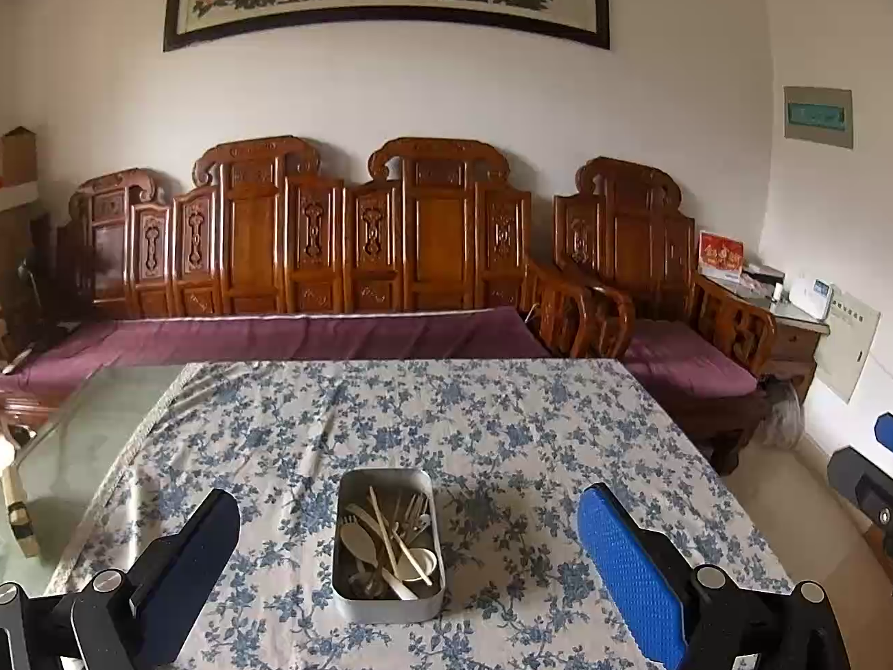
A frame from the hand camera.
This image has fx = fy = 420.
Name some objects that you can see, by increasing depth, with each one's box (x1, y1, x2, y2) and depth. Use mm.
- gray metal tray: [332, 468, 446, 623]; 580 mm
- wooden armchair: [553, 158, 774, 474]; 1510 mm

